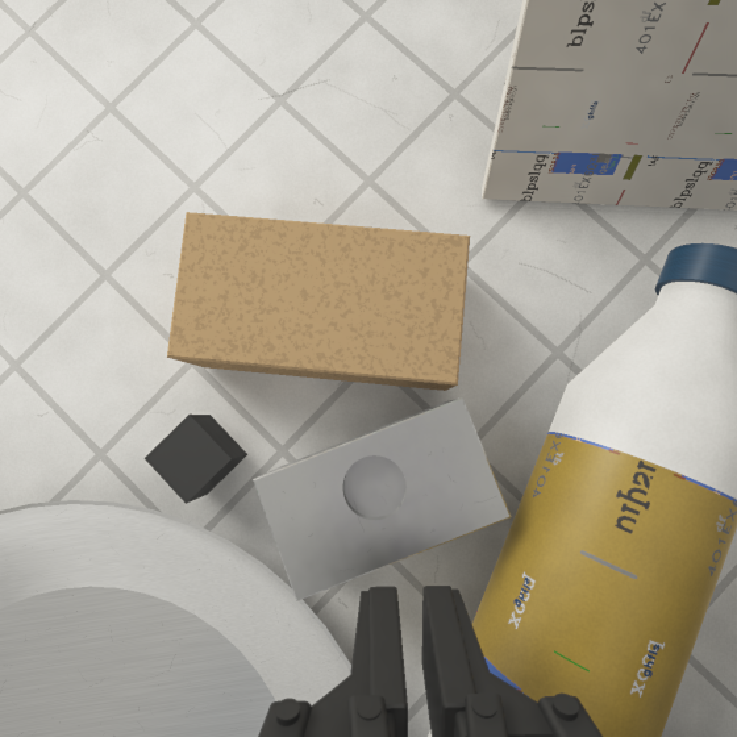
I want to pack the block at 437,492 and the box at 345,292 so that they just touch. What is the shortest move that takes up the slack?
0.4 cm

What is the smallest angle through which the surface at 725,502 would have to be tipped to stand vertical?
64°

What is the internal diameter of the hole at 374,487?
2.0 cm

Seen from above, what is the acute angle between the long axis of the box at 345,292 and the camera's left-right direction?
6°

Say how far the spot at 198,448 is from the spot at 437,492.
8.8 cm

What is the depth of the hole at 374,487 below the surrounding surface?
0.5 cm

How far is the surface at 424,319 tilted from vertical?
90°

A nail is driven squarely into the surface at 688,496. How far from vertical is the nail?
3°

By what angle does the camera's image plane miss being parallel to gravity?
84°

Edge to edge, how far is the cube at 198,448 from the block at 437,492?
1.4 cm

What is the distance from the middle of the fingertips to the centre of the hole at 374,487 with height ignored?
3.3 cm

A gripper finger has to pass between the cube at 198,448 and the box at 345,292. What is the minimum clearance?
1.9 cm

